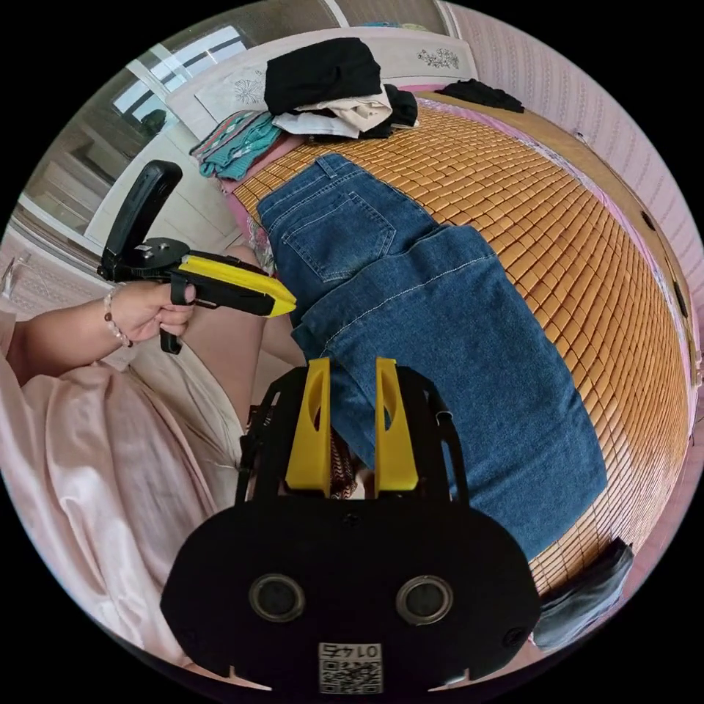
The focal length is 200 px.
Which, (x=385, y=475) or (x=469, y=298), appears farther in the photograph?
(x=469, y=298)

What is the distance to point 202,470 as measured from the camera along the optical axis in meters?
0.154

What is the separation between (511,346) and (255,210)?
23.04 inches

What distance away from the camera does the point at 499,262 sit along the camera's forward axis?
8.83 inches

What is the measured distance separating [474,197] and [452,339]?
31.5 centimetres

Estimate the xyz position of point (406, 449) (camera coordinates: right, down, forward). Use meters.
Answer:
(0.019, 0.033, 0.068)

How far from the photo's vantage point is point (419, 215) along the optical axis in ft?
0.850

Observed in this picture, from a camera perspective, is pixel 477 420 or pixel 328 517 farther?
pixel 477 420

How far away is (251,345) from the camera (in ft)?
1.144

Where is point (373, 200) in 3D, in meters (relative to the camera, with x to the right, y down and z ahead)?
(0.032, -0.252, 0.272)

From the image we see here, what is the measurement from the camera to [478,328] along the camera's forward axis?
215mm

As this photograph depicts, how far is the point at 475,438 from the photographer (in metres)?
0.194

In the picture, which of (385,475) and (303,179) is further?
(303,179)

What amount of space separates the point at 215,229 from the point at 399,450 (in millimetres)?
1594

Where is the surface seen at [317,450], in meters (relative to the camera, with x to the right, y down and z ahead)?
(-0.013, 0.033, 0.069)

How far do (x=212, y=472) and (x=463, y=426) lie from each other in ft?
0.916

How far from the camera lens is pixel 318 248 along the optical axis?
10.81 inches

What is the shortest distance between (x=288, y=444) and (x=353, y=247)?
0.269 m

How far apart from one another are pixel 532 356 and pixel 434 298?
5.58 inches

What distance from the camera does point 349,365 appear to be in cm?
23.5

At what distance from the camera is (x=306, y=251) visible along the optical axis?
27.8cm

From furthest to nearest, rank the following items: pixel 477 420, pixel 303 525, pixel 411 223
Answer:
pixel 411 223 → pixel 477 420 → pixel 303 525

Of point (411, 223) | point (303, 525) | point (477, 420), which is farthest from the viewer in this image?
point (411, 223)
